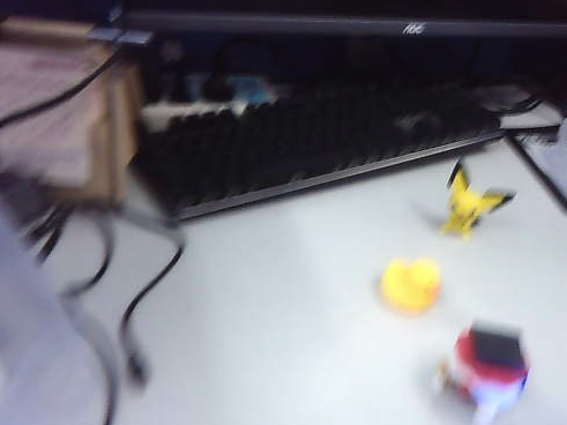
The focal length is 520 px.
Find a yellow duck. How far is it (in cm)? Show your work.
Pixel: (411, 285)
Opposite edges: (379, 286), (440, 286)
Apparent span = 440 - 379 = 61 px
True span ≈ 5.4 cm
Distance from the camera = focal length · true span / apparent span = 520 · 5.4 / 61 = 46.0 cm
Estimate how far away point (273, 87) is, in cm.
69.8
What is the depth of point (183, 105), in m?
0.64
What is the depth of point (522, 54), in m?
0.84
